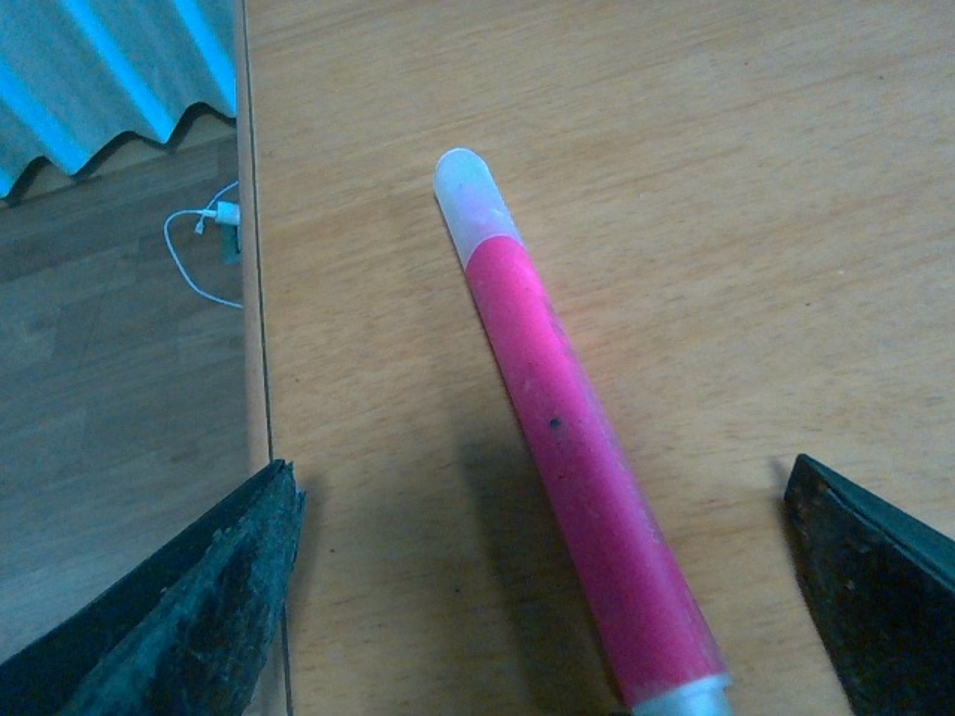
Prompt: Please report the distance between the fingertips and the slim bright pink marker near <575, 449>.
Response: 0.8 centimetres

